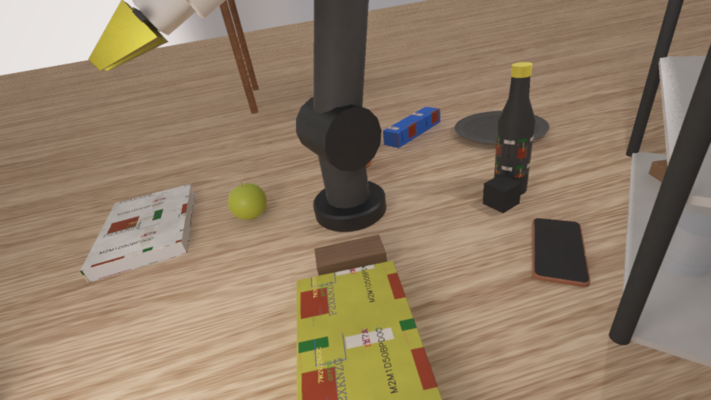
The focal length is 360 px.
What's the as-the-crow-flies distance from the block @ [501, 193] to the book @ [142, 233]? 67 cm
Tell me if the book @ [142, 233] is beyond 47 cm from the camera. Yep
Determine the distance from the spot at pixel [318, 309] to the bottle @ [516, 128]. 44 cm
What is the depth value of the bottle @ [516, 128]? 61 cm
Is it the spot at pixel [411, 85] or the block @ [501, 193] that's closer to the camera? The block @ [501, 193]
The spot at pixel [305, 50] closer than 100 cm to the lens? Nope
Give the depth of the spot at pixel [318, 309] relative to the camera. 45 cm
